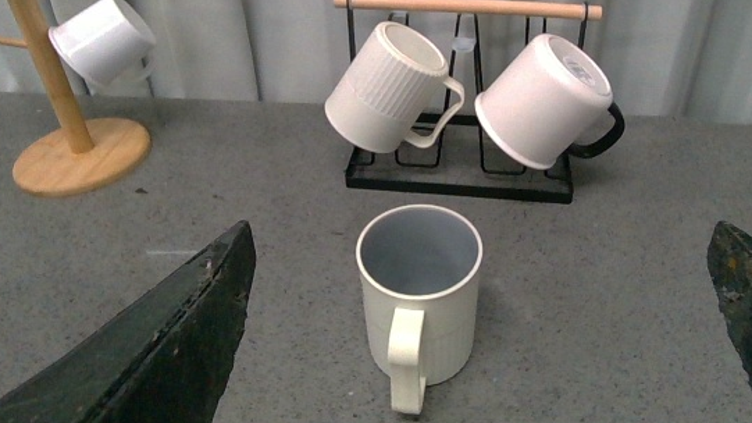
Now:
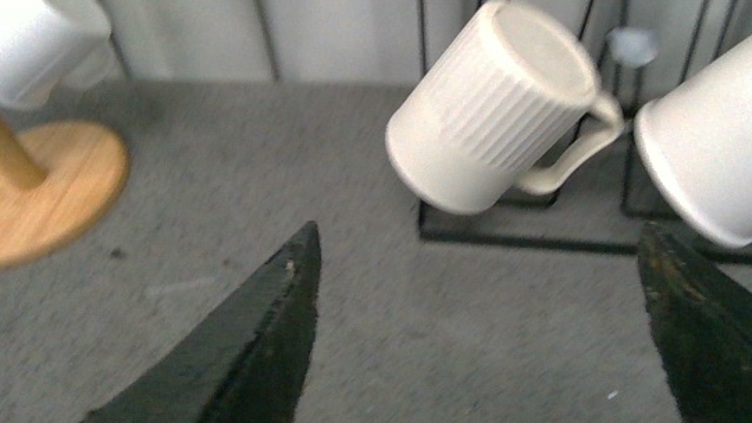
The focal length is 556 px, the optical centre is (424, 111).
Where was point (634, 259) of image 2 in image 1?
[488, 198]
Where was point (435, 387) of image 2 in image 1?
[345, 257]
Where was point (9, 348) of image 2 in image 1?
[66, 236]
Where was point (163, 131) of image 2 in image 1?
[176, 127]
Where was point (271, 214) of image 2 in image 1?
[248, 172]
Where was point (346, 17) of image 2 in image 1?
[311, 53]
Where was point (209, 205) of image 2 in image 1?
[206, 167]
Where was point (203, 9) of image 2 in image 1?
[214, 44]
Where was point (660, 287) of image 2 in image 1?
on the gripper
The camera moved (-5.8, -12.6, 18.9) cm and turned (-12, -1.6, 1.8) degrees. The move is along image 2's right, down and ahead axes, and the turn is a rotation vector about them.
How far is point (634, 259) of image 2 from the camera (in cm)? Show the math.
Same point in image 1: (488, 198)
Lens distortion: small
Without the rotation = (488, 198) rotated by (12, 1.6, -1.8) degrees = (504, 79)
Disparity in y = 79 - 259 = -180 px
Pixels from centre = 79 - 111 = -32 px
Depth = (focal length * move down - pixels from centre * move ahead) / disparity = (556 * (-12.6) - (-32) * 18.9) / (-180) = (-7005.6 - (-604.8)) / (-180) = -6400.8 / (-180) = 35.6 cm
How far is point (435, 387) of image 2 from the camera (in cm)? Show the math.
Same point in image 1: (345, 257)
Lens distortion: small
Without the rotation = (345, 257) rotated by (12, 1.6, -1.8) degrees = (366, 139)
Disparity in y = 139 - 387 = -248 px
Pixels from centre = 139 - 111 = 28 px
Depth = (focal length * move down - pixels from centre * move ahead) / disparity = (556 * (-12.6) - 28 * 18.9) / (-248) = (-7005.6 - 529.2) / (-248) = -7534.8 / (-248) = 30.4 cm
